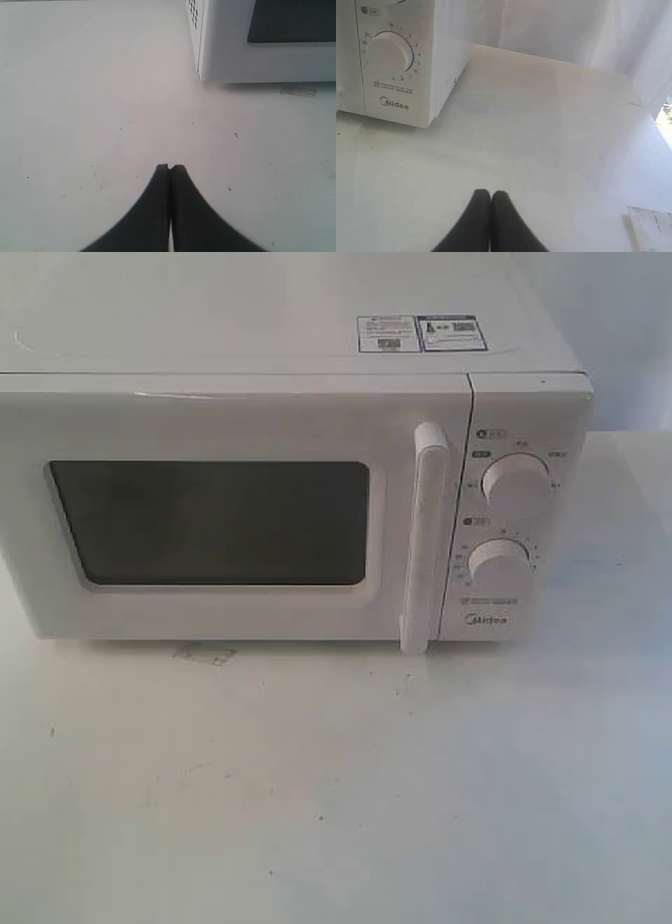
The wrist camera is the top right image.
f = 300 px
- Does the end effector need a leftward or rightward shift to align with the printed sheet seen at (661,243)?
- Relative to the gripper, the printed sheet seen at (661,243) is on the right.
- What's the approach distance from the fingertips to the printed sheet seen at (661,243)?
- The printed sheet seen at (661,243) lies ahead of the gripper tips, along the gripper axis, by 15.2 cm.
